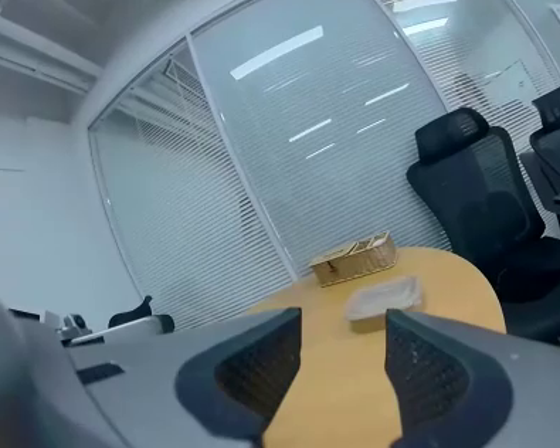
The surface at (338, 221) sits 1.036 metres from the camera.
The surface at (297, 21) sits 0.943 metres from the camera.
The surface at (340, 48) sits 0.896 metres from the camera.
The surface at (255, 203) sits 1.129 metres from the camera.
